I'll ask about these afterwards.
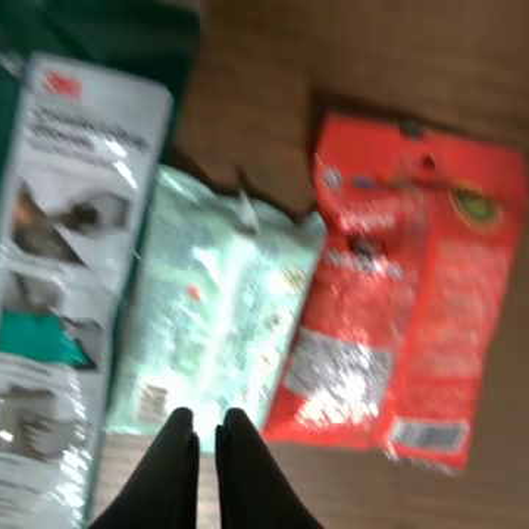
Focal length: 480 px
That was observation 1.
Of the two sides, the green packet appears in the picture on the left.
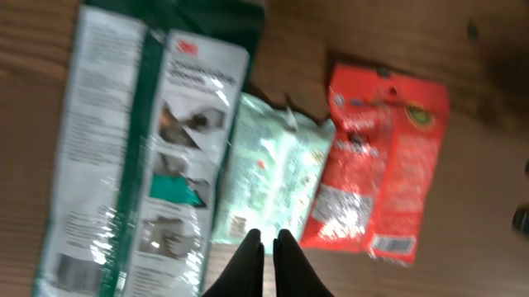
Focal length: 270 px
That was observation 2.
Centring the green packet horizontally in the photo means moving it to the right.
